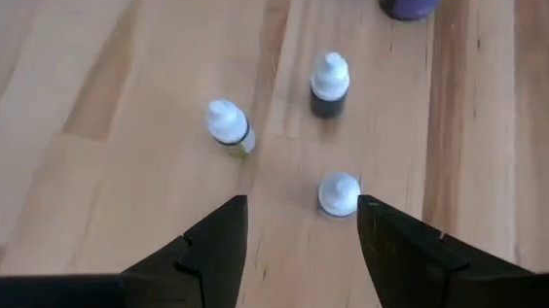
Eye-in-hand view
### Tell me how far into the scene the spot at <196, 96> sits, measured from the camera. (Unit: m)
roughly 0.18 m

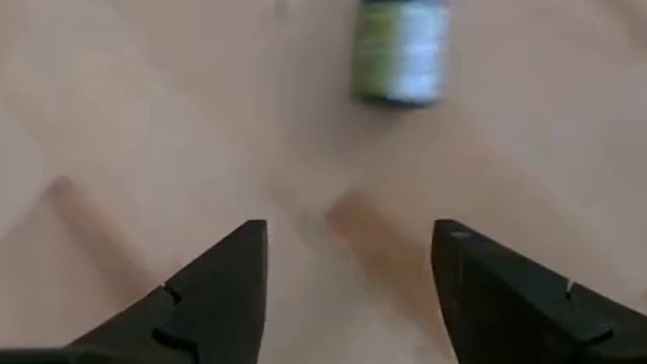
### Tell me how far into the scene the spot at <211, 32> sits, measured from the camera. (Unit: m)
roughly 0.13 m

